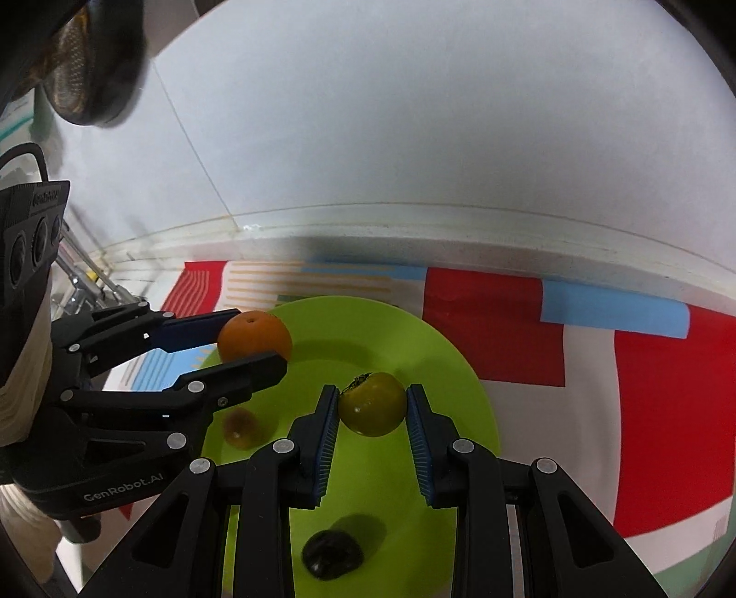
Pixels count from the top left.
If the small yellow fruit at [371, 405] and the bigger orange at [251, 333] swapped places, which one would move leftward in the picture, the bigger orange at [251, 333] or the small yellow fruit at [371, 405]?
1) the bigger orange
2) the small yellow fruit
2
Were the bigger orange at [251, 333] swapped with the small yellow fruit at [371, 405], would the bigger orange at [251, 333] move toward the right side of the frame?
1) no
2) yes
2
